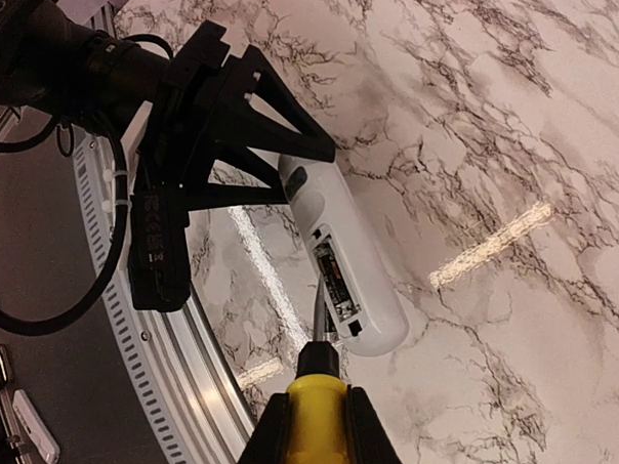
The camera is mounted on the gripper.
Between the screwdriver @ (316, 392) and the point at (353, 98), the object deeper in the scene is the point at (353, 98).
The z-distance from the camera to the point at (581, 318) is 8.7 inches.
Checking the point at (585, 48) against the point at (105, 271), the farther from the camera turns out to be the point at (585, 48).
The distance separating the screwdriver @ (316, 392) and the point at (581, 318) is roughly 10.1 inches.
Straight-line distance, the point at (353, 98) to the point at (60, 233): 16.7 inches.
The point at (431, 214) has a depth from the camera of 10.8 inches.
